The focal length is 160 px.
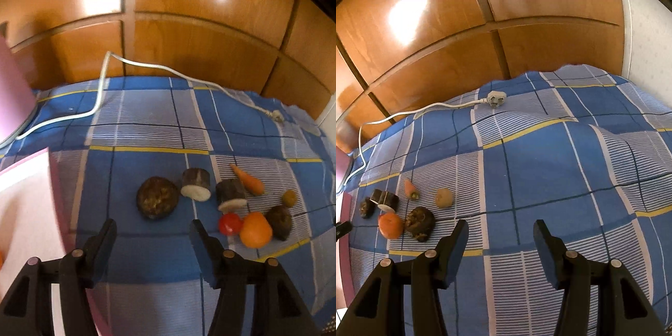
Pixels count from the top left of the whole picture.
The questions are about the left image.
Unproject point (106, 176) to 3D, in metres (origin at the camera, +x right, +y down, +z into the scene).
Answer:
(-0.070, 0.009, 0.173)

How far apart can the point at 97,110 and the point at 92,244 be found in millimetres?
227

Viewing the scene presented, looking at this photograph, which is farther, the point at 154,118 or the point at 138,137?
the point at 154,118

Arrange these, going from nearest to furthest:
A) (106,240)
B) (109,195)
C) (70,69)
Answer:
(106,240) < (109,195) < (70,69)

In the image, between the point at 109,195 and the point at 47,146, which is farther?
the point at 47,146

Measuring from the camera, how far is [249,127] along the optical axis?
263mm

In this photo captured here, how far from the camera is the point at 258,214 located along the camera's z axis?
145mm

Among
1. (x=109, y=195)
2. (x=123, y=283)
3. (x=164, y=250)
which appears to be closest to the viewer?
(x=123, y=283)

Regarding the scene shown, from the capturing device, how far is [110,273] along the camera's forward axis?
117mm

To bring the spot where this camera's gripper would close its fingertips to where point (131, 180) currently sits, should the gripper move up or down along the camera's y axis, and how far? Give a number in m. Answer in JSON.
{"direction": "up", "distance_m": 0.031}

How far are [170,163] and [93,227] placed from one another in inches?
4.63

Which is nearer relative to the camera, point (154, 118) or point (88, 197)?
point (88, 197)

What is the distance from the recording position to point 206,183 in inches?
6.29

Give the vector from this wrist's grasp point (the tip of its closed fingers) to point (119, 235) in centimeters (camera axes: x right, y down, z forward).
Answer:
(-3.4, 2.1, 1.4)

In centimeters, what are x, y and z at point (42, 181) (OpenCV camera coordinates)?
(-15.3, 1.4, 15.0)

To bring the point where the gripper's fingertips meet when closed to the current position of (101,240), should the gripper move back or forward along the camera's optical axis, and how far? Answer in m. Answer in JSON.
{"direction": "back", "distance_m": 0.049}

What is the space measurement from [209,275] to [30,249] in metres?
0.178

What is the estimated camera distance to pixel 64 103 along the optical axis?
0.239 metres

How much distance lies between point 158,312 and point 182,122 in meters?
0.253

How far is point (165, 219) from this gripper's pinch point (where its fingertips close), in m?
0.035

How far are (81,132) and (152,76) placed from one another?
0.663ft

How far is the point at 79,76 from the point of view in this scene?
291 millimetres

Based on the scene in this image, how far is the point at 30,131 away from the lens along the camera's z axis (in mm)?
189

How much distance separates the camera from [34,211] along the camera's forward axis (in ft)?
0.425

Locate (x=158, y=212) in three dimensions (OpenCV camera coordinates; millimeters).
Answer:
(-8, 41, 144)

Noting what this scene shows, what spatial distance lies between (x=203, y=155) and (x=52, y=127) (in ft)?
0.790

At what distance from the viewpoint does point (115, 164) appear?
183 mm
